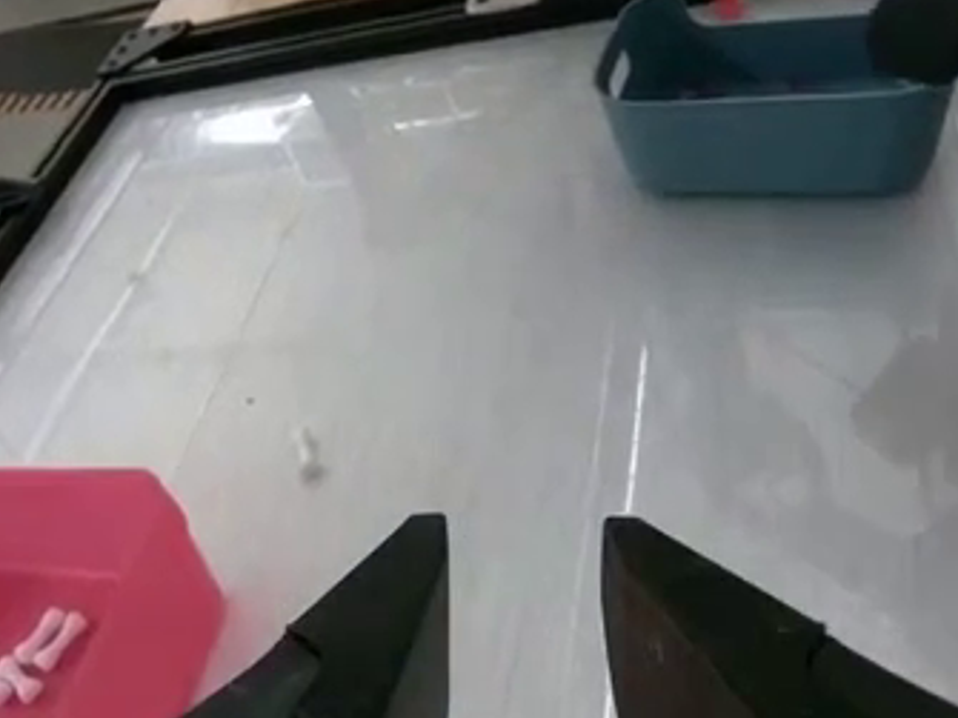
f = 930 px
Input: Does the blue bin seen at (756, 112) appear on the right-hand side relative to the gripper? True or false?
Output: true
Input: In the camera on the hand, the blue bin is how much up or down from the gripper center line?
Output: up by 3.4 centimeters
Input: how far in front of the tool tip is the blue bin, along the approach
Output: 30.6 centimeters
